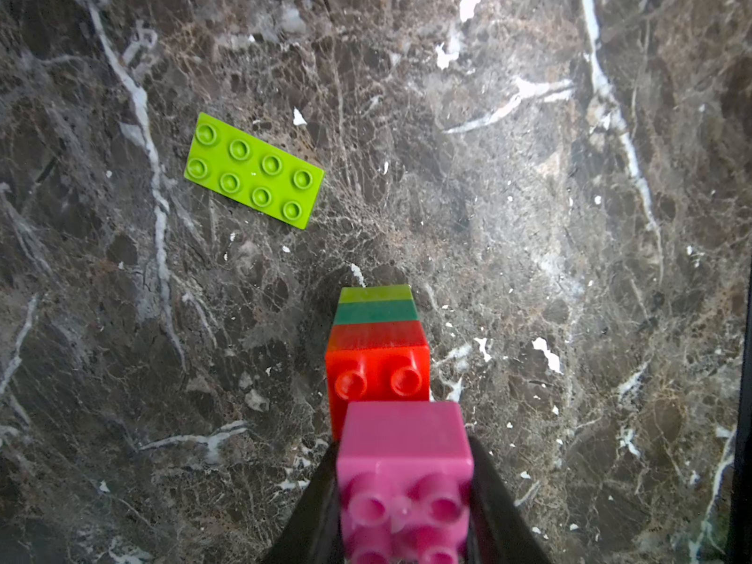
Query: check: width of the lime-green studded plastic brick at (237,165) < 74 mm? Yes or no?
Result: yes
